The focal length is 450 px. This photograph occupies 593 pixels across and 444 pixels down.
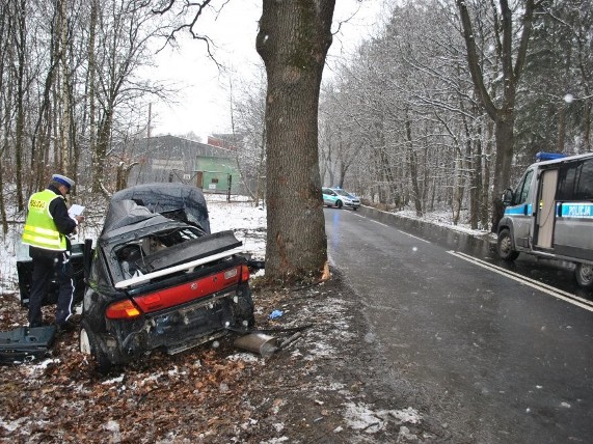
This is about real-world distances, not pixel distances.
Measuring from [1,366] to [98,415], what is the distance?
6.91 feet

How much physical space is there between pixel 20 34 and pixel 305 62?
762 centimetres

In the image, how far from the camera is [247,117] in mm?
34070

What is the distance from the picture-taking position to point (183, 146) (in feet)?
185

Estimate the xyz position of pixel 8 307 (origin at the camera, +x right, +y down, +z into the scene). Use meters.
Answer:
(-4.94, 1.47, 7.66)

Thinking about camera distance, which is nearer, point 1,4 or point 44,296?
point 44,296

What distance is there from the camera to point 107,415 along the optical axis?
159 inches

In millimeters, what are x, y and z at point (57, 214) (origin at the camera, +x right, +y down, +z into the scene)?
(-3272, -107, 6130)

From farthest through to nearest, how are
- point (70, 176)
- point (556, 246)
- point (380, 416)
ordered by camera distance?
1. point (70, 176)
2. point (556, 246)
3. point (380, 416)

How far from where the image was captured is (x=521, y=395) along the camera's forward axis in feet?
12.9

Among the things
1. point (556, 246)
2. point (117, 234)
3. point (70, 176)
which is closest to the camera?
point (117, 234)

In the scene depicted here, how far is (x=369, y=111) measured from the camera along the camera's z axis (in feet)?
108

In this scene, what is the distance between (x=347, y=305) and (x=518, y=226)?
6174 mm

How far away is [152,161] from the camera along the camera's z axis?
51.1 metres

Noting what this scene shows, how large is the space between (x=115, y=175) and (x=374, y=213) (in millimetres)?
18593

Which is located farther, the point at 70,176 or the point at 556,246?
the point at 70,176

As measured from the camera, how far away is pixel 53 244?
6152 mm

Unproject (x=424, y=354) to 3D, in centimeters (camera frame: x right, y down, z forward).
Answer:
(135, 140, 483)

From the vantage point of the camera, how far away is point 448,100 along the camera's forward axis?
2454 cm

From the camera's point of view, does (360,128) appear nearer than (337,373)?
No

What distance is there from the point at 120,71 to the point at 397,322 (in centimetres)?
1683

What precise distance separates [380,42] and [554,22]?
9766 millimetres

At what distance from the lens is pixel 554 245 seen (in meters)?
9.21
